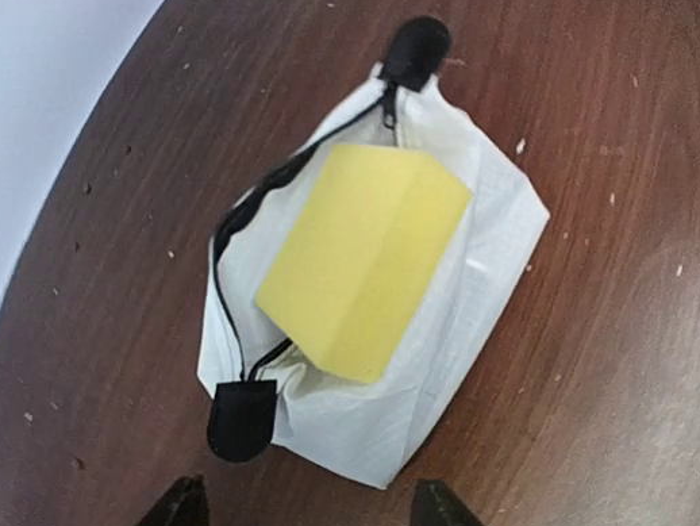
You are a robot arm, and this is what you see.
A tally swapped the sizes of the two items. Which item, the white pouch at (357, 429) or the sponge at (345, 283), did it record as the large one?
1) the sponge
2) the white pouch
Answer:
1) the sponge
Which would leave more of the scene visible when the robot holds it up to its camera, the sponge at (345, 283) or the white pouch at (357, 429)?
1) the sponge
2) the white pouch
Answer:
1) the sponge
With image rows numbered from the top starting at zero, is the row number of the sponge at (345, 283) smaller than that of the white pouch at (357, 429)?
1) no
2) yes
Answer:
2) yes
